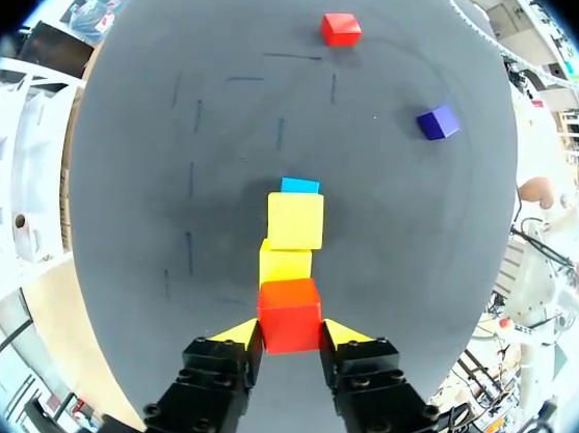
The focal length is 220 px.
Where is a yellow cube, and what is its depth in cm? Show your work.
Pixel: (295, 213)
Opposite edges: (295, 193), (295, 248)
Size in pixels = 248 - 193 = 55 px
Actual size ~ 3.0 cm
Distance from the camera = focal length * actual size / size in pixels = 220 * 3.0 / 55 = 12.0 cm
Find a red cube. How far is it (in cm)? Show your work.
Pixel: (288, 304)
Opposite edges: (259, 319), (320, 314)
Size in pixels = sqrt((320 - 259)**2 + (319 - 314)**2) = 61 px
Actual size ~ 3.0 cm
Distance from the camera = focal length * actual size / size in pixels = 220 * 3.0 / 61 = 10.8 cm
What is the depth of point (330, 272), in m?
0.224
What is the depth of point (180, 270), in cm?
21.7
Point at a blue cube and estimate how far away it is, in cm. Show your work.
Pixel: (291, 185)
Opposite edges: (281, 184), (319, 184)
Size in pixels = 319 - 281 = 38 px
Actual size ~ 3.5 cm
Distance from the camera = focal length * actual size / size in pixels = 220 * 3.5 / 38 = 20.3 cm
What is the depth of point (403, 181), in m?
0.202
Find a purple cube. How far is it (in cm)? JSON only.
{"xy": [439, 125], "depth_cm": 15.9}
